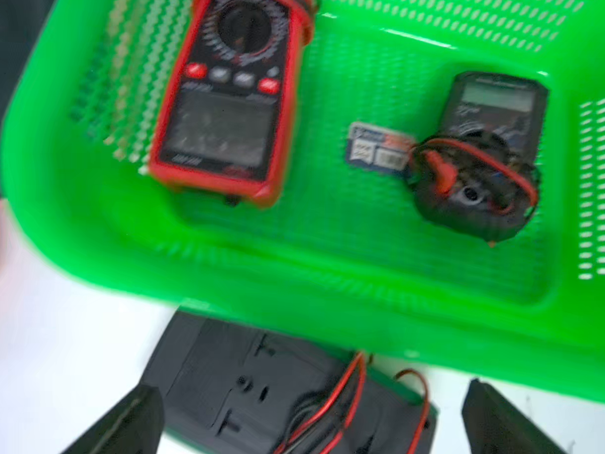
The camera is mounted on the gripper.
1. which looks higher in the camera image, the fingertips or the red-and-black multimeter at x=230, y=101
In the camera image, the red-and-black multimeter at x=230, y=101 appears higher than the fingertips.
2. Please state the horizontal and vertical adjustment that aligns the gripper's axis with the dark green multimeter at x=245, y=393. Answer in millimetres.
To line the gripper up with the dark green multimeter at x=245, y=393 in its own frame, it should move 39 millimetres to the left and 89 millimetres down.
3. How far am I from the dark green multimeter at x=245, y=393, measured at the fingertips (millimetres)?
About 118 millimetres straight-line.
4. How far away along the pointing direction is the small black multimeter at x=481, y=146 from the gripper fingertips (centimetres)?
The small black multimeter at x=481, y=146 is 14.3 centimetres ahead.
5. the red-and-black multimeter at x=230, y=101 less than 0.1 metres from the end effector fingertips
nope
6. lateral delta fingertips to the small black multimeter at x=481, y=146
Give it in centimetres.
10.6 centimetres to the right, approximately.
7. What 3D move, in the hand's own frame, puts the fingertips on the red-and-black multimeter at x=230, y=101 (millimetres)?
You'd move 51 millimetres to the left, 52 millimetres up and 147 millimetres forward.
